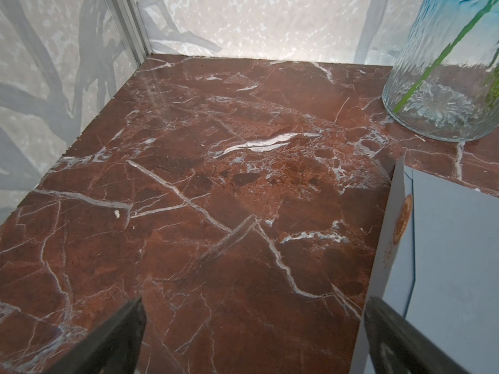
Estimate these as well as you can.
Q1. how far ahead of the gripper tips is the grey envelope at <472, 267> along its axis
No need to be exact.
A1. Around 60mm

Q2. teleop check: sideways distance from claw to the grey envelope at <472, 267>? No need to be exact.
A2. Right by 166mm

